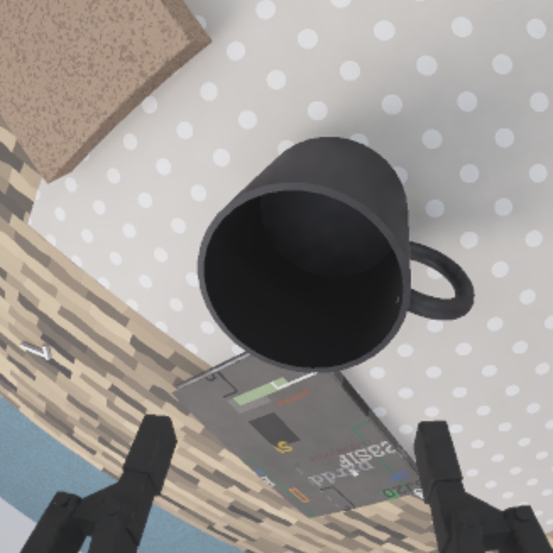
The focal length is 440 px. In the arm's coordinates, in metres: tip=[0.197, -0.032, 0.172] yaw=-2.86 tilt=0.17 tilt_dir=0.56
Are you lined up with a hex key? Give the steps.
Hex key: at (38, 349)
Spot straight below the gripper: (348, 234)
Error right in the image: about -0.292 m
Error up in the image: about -0.135 m
Image right, in the arm's axes = (cos(yaw), sin(yaw)) = (cos(-2.86), sin(-2.86)) = (-0.961, -0.278)
Image up, in the arm's axes = (-sin(yaw), cos(yaw)) = (0.278, -0.961)
Move = error right * image right + error up * image up = -0.292 * (-0.961, -0.278) + (-0.135) * (0.278, -0.961) = (0.243, 0.211) m
New position = tip + move = (0.197, -0.032) + (0.243, 0.211) = (0.440, 0.179) m
Length of the move = sqrt(0.243^2 + 0.211^2) = 0.322 m
Lined up (within 0.02 m)? 0.322 >= 0.02, so no
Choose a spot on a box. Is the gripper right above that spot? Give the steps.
Box: at (75, 61)
Spot straight below the gripper: (348, 234)
Error right in the image: about -0.153 m
Error up in the image: about 0.110 m
Image right, in the arm's axes = (cos(yaw), sin(yaw)) = (cos(-2.86), sin(-2.86)) = (-0.961, -0.278)
Image up, in the arm's axes = (-sin(yaw), cos(yaw)) = (0.278, -0.961)
Move = error right * image right + error up * image up = -0.153 * (-0.961, -0.278) + 0.110 * (0.278, -0.961) = (0.178, -0.063) m
New position = tip + move = (0.197, -0.032) + (0.178, -0.063) = (0.375, -0.095) m
Length of the move = sqrt(0.178^2 + (-0.063)^2) = 0.189 m
Lined up (within 0.02 m)? 0.189 >= 0.02, so no
